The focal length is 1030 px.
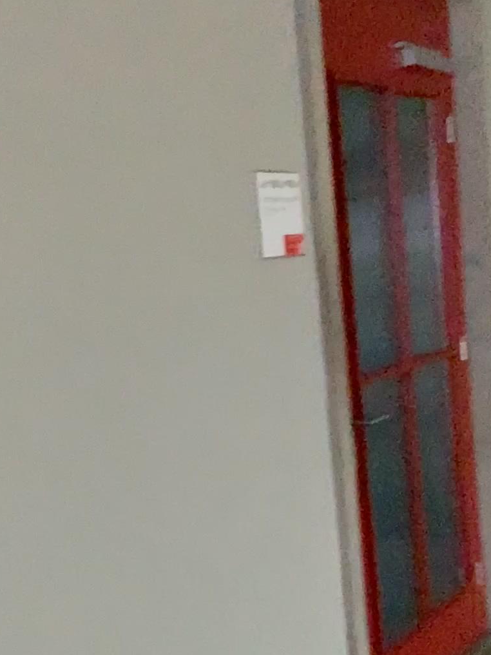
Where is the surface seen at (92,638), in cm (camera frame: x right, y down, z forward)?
(-30, 61, 196)

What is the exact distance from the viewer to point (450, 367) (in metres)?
3.80

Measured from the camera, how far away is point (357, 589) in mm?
2909

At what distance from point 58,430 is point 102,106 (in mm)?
653

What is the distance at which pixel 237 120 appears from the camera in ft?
8.26

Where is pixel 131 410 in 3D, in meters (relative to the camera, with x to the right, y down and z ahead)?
(-0.23, 0.17, 2.10)

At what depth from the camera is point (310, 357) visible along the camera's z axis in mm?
2742

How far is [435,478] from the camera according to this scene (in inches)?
150

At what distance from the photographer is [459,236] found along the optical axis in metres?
3.81

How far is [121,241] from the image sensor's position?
211 cm

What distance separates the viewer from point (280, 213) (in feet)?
8.73

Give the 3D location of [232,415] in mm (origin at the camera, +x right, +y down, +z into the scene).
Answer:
(-30, 208, 2426)

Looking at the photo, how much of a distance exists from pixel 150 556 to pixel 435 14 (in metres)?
2.37

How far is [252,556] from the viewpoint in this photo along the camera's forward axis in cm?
246
